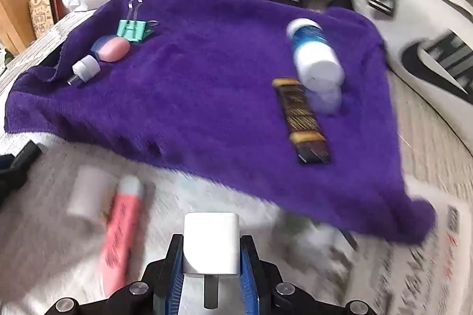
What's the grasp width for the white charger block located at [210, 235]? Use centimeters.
2.5 cm
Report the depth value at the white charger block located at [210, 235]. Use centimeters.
10.8 cm
